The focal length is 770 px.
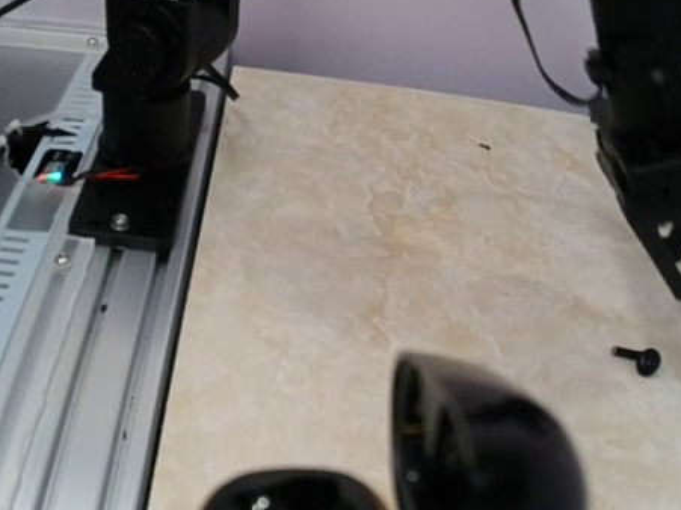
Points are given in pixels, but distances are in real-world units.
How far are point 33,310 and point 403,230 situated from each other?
0.259 metres

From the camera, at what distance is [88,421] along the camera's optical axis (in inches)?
14.96

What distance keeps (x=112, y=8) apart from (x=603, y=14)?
0.931 feet

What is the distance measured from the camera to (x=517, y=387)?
17.74 inches

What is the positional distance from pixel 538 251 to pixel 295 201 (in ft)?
0.592

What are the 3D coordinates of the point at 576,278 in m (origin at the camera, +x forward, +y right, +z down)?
(0.540, 0.168, 0.017)

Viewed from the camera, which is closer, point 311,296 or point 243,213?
point 311,296

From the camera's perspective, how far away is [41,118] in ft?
1.912

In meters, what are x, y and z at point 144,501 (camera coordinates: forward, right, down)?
(0.356, -0.094, 0.120)

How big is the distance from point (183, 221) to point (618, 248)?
0.326 meters

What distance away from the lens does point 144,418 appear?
389 millimetres

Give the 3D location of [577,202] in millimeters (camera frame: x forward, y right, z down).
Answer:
(615, 193, -42)

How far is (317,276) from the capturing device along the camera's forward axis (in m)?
0.495

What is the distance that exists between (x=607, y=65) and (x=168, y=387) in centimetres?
28.6

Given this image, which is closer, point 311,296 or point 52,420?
point 52,420

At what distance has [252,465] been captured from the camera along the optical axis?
1.245 ft

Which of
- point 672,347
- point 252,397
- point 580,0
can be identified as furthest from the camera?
point 580,0

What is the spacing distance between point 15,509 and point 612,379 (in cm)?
35.2

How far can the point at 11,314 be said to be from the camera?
0.424 meters

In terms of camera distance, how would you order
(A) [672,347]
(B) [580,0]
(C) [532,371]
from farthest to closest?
(B) [580,0] → (A) [672,347] → (C) [532,371]

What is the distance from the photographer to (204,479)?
36.8cm

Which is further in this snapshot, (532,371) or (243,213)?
(243,213)

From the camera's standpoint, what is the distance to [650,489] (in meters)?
0.409
